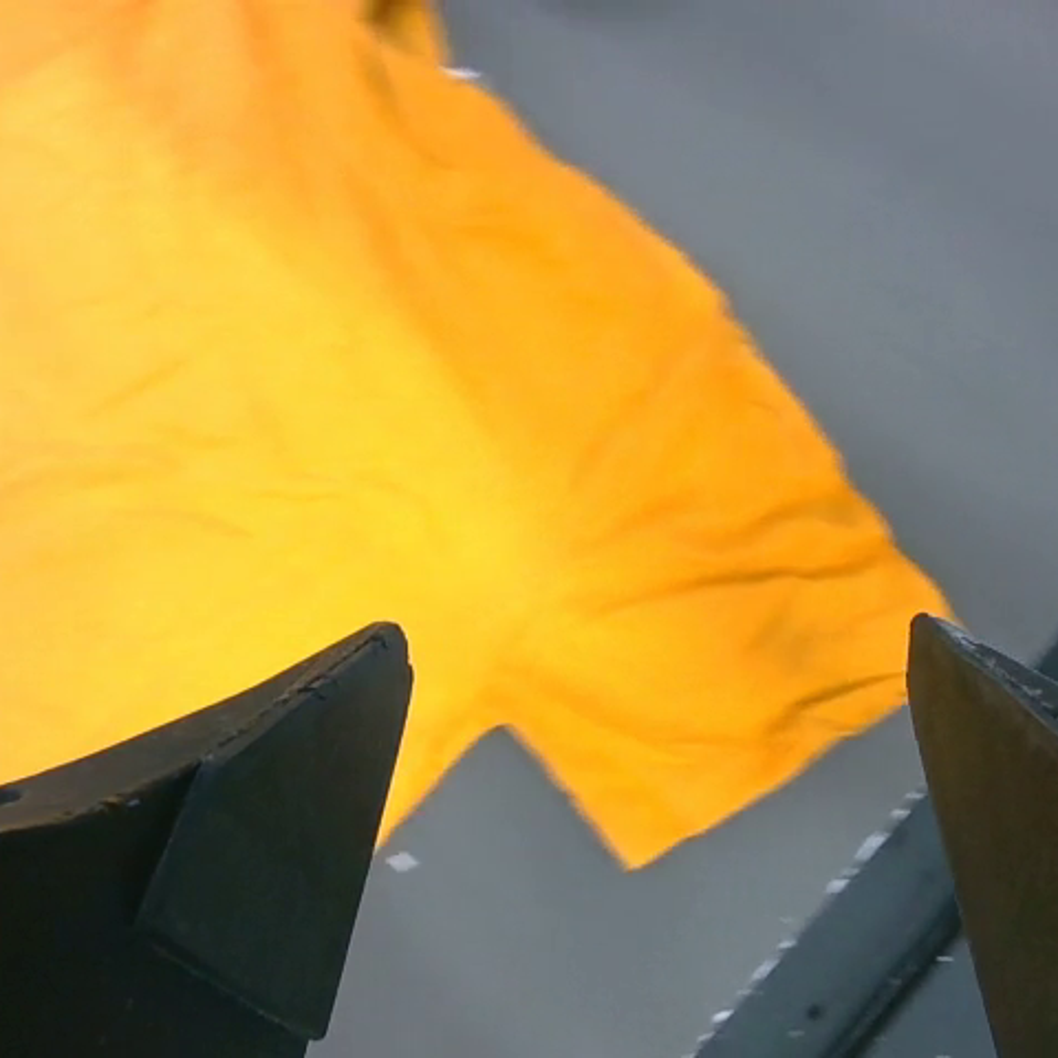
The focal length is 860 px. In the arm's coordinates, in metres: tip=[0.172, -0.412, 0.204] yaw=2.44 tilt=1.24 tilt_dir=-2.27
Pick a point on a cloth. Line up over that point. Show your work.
Cloth: at (307, 362)
Where the gripper would land: (658, 758)
Gap right in the image: about -0.155 m
Gap up in the image: about 0.168 m
Image right, in the arm's axes = (cos(yaw), sin(yaw)) = (cos(2.44), sin(2.44)) = (-0.764, 0.645)
Image up, in the arm's axes = (-sin(yaw), cos(yaw)) = (-0.645, -0.764)
Move = gap right * image right + gap up * image up = -0.155 * (-0.764, 0.645) + 0.168 * (-0.645, -0.764) = (0.010, -0.228) m
New position = tip + move = (0.172, -0.412) + (0.010, -0.228) = (0.182, -0.640) m
Distance to move = sqrt(0.010^2 + (-0.228)^2) = 0.228 m
Lined up already (within 0.02 m)? 0.228 >= 0.02, so no
